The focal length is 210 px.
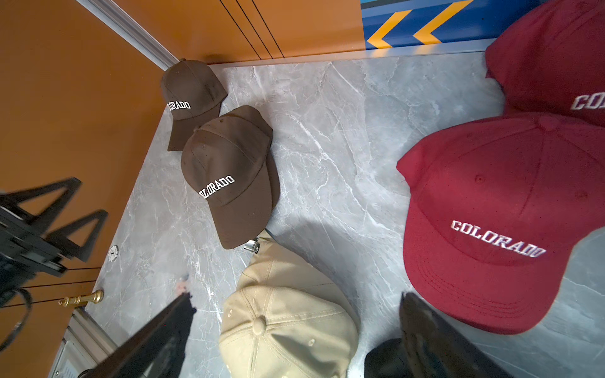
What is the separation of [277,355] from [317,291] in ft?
0.254

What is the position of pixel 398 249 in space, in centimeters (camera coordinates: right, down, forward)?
(15.4, 9.0, 31.9)

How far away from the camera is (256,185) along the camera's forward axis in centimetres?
41.3

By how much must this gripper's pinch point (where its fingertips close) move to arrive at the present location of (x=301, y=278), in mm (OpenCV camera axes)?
(7, 64, 182)

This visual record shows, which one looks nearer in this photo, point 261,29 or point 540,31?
point 540,31

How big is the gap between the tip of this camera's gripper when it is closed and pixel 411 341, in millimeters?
48

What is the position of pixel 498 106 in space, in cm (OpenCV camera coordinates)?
(30.2, -10.8, 31.5)

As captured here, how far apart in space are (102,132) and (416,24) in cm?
77.3

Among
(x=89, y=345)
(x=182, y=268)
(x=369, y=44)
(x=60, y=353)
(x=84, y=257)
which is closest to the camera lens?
(x=84, y=257)

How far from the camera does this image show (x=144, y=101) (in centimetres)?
64.9

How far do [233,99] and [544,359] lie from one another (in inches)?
26.16

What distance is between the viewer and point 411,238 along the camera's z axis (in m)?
0.307

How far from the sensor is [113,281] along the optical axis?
21.77 inches

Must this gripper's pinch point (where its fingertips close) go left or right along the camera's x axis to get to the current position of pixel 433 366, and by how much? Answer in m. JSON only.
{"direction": "right", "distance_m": 0.050}

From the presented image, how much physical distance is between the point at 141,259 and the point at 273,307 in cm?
46.6

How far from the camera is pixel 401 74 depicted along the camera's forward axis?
15.30 inches

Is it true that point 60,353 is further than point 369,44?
Yes

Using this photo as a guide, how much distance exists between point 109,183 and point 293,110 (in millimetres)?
553

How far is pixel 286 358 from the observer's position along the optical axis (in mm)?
229

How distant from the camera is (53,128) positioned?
49.3cm

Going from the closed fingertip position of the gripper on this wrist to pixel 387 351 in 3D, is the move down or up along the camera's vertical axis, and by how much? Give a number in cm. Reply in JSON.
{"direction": "down", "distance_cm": 13.8}

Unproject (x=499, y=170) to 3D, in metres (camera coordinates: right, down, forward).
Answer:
(0.199, -0.013, 0.206)

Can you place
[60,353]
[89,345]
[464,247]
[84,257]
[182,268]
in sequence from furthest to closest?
[60,353] → [89,345] → [182,268] → [84,257] → [464,247]

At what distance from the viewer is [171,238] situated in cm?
51.1

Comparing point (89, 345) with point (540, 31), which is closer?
point (540, 31)

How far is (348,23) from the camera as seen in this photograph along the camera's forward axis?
0.410m

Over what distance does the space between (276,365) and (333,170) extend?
0.279 meters
